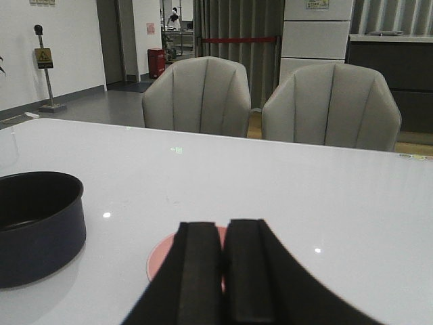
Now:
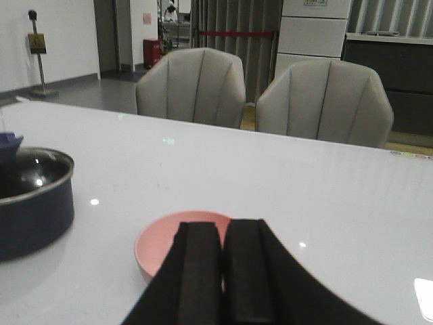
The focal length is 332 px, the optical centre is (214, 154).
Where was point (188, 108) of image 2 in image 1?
[194, 118]
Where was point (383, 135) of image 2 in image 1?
[391, 137]
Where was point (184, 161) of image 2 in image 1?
[192, 173]
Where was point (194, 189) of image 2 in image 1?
[203, 202]
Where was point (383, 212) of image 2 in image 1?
[395, 219]
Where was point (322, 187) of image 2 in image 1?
[332, 194]
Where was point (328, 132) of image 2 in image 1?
[336, 136]
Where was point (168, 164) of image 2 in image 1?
[177, 176]
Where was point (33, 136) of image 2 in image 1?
[43, 154]
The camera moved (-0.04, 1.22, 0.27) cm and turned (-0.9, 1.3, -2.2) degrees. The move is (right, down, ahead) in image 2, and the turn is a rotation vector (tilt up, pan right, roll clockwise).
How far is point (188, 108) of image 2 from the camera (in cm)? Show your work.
Same point in image 1: (194, 118)
Lens distortion: small
With the camera's turn undone = (194, 118) rotated by (0.9, -1.3, 2.2) degrees = (188, 112)
Disparity in y = 112 − 108 = 4 px, too small to triangulate
Estimated depth ≈ 146.9 cm
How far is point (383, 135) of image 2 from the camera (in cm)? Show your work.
Same point in image 1: (391, 137)
Lens distortion: small
With the camera's turn undone = (391, 137) rotated by (0.9, -1.3, 2.2) degrees = (382, 139)
Disparity in y = 139 − 135 = 4 px, too small to triangulate
Estimated depth ≈ 111.7 cm
